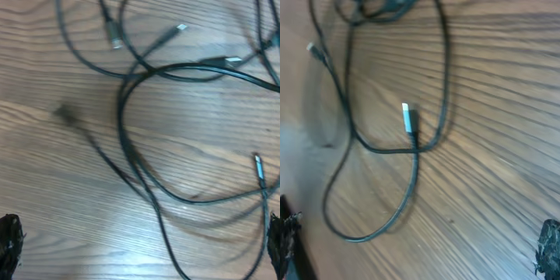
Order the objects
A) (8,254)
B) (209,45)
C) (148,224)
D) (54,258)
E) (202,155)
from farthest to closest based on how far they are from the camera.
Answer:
(54,258), (148,224), (202,155), (209,45), (8,254)

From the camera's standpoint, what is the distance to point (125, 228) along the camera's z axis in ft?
1.054

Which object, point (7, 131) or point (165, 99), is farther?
point (7, 131)

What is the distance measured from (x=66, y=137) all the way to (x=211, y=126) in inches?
6.61

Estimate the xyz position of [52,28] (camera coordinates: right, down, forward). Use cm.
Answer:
(-9.4, -12.0, 27.3)

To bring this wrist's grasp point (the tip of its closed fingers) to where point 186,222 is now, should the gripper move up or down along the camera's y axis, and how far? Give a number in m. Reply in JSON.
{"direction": "down", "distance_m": 0.069}

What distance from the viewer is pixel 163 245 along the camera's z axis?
1.060ft

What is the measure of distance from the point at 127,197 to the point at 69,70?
16.3 centimetres

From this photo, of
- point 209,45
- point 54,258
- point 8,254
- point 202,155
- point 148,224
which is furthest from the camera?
point 54,258

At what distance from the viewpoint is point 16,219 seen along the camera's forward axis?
93 millimetres

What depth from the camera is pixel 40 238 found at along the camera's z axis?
0.334 metres

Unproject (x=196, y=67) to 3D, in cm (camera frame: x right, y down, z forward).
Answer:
(6.1, -7.8, 27.0)

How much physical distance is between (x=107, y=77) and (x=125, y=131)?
6.3cm

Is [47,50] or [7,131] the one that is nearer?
[47,50]

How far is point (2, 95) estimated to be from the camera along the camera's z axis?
0.963ft

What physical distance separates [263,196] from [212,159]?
0.080 metres

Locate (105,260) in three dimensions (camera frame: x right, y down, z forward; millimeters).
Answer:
(-45, 160, 335)

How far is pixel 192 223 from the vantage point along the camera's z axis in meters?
0.313

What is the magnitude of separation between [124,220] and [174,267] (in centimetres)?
9.4

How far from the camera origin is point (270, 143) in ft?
0.931

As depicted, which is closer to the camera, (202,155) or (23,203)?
(202,155)

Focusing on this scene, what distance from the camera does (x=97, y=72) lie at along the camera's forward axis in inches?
11.00

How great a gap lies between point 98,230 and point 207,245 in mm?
141

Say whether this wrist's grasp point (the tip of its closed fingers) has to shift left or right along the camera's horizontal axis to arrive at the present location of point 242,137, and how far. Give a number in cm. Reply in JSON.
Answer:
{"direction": "right", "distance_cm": 11.5}

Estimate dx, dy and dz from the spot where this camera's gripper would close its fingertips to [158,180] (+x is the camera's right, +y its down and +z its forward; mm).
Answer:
(20, 14, 208)

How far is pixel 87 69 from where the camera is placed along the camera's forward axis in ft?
0.918

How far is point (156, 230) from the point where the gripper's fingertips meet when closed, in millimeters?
238
